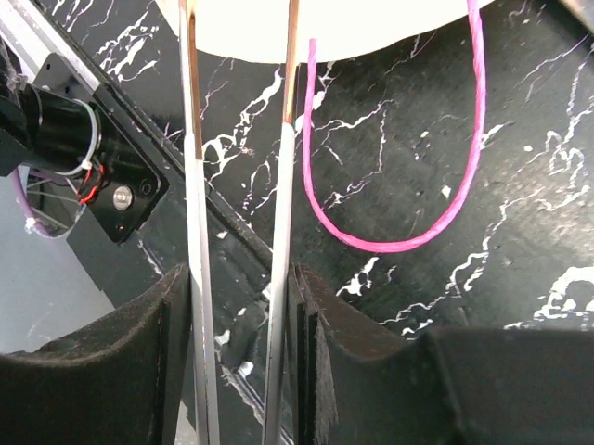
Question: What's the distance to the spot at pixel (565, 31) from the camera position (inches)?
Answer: Close to 8.2in.

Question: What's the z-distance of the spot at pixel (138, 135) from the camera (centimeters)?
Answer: Somewhere near 31.6cm.

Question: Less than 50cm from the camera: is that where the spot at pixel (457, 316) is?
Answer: yes

